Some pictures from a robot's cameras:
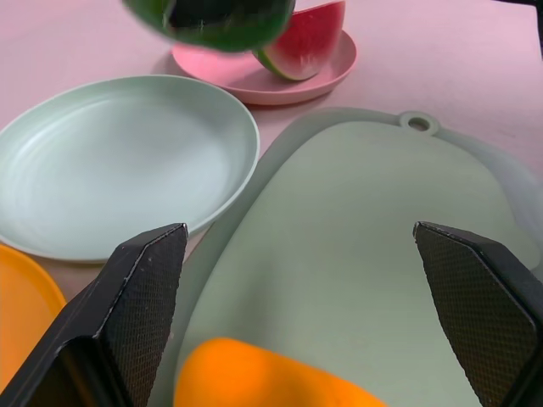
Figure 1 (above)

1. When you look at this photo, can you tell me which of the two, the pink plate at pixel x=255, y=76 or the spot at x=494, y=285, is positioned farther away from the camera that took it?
the pink plate at pixel x=255, y=76
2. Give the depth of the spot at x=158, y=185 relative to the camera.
23.6 cm
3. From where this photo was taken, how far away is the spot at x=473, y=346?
7.4 cm
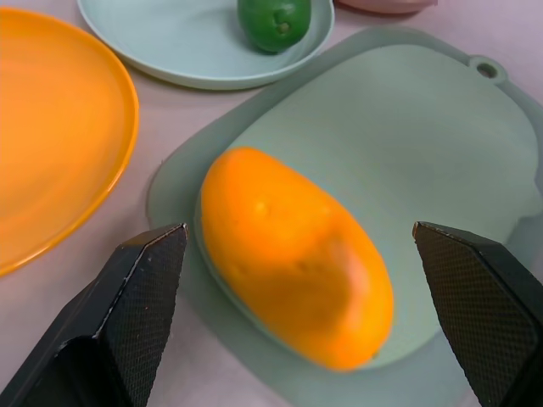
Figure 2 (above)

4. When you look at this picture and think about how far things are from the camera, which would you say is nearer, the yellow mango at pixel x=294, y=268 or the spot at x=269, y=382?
the yellow mango at pixel x=294, y=268
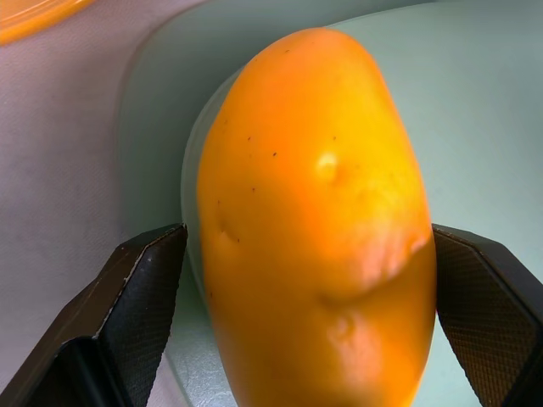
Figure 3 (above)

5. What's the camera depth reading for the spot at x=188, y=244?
10.6 cm
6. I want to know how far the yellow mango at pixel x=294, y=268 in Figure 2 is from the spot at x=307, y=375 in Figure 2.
6.1 cm
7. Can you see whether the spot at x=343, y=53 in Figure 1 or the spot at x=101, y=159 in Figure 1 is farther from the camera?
the spot at x=343, y=53 in Figure 1
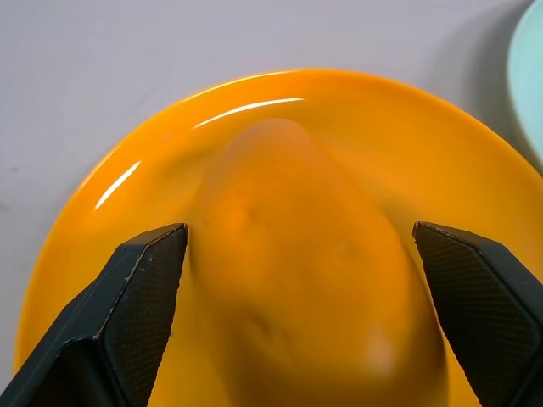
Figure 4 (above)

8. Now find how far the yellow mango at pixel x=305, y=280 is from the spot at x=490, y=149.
9.2 cm
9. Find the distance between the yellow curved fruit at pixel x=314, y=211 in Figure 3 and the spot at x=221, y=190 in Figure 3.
2.0 cm
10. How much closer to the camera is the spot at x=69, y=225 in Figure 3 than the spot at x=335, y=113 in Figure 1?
18.9 cm
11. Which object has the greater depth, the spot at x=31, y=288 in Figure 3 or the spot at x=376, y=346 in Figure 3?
the spot at x=31, y=288 in Figure 3
